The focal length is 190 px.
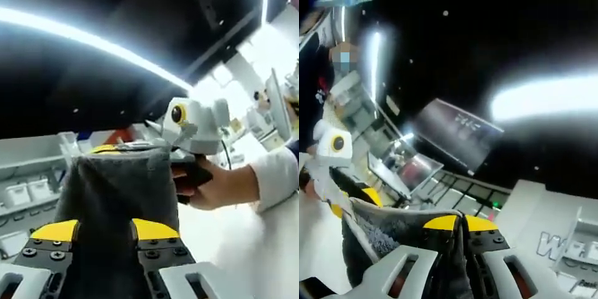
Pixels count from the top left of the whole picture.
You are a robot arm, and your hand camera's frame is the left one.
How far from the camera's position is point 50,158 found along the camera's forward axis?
2464 mm

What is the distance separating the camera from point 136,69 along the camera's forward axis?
3.53 metres

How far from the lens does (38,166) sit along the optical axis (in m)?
2.50

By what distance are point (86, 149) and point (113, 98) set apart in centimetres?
133.8

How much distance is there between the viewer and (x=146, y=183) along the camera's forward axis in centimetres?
16.9

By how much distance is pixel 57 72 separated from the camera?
2.37 meters

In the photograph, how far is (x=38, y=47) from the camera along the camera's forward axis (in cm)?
180.1

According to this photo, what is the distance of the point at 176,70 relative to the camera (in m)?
4.53

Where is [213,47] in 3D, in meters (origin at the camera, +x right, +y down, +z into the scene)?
(1.933, -2.683, 4.516)

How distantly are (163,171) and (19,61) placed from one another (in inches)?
98.41

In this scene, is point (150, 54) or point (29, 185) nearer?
point (29, 185)

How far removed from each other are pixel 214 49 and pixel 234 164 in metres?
4.91

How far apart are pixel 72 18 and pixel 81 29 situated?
0.24 m

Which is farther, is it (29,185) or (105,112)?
(105,112)

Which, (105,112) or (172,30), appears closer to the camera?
(172,30)

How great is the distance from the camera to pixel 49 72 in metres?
2.27

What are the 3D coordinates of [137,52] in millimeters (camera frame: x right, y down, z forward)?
(-148, -1767, 3164)
